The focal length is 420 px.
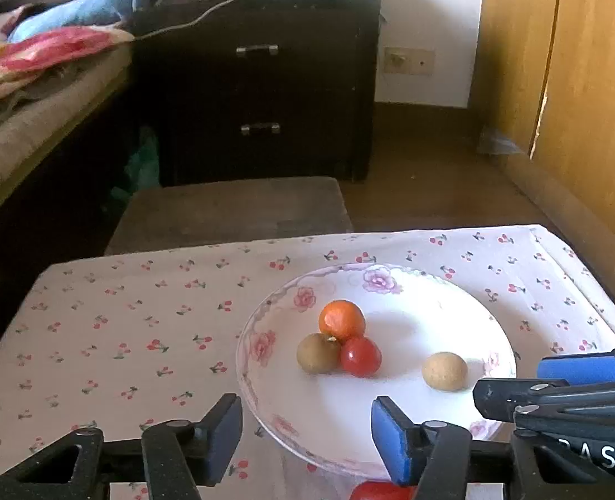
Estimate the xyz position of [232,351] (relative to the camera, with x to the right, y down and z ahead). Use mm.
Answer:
(-57, 76, 306)

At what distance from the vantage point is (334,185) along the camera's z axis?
542mm

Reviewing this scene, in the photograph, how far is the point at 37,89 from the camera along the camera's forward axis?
47.7cm

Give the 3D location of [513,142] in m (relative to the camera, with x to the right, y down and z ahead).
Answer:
(0.616, -0.342, 1.128)

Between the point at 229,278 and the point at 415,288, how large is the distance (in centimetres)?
16.6

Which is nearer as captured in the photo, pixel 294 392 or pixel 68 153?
pixel 294 392

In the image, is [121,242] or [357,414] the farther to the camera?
[121,242]

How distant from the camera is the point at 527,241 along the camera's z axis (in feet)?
1.379

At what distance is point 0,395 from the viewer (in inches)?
9.92

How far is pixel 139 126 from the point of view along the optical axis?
88.0cm

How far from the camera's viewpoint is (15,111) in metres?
0.422

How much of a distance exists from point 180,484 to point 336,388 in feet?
0.695

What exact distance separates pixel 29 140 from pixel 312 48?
2.181ft

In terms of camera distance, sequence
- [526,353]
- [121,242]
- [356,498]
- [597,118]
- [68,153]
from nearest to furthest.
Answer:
1. [356,498]
2. [526,353]
3. [121,242]
4. [68,153]
5. [597,118]

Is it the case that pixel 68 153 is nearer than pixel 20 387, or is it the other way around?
pixel 20 387

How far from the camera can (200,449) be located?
92 mm

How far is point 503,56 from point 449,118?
0.333 metres

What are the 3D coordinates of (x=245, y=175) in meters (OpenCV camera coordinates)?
(-0.157, -0.191, 1.046)

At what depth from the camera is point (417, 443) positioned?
98mm

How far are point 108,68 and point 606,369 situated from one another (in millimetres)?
868

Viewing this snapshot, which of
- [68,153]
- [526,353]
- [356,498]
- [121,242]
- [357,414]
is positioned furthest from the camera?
[68,153]

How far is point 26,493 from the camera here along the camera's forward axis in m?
0.055

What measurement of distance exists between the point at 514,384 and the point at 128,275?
35.0 cm
